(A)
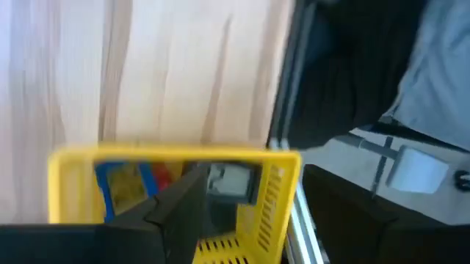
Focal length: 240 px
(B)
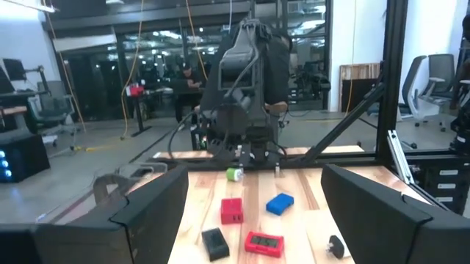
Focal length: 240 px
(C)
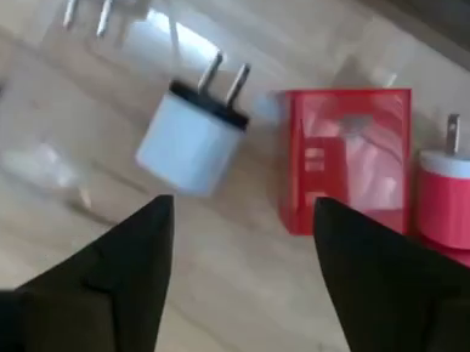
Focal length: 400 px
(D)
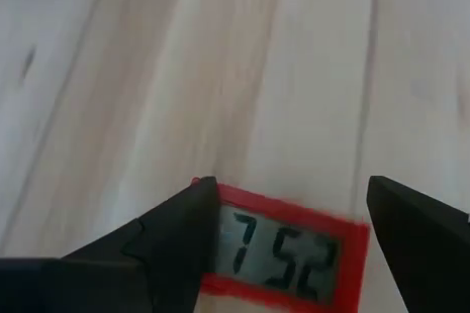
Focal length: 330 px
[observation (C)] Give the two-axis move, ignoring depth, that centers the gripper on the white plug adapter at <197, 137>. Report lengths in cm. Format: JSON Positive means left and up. {"left_cm": 1.5, "up_cm": 1.0}
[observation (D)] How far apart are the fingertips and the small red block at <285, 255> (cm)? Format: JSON {"estimate_cm": 2.1}
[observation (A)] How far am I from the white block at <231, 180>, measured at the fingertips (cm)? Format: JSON {"estimate_cm": 8.7}
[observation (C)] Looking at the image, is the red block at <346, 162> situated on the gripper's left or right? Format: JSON {"estimate": "right"}
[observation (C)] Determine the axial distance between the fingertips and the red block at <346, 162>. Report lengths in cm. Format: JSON {"estimate_cm": 3.7}
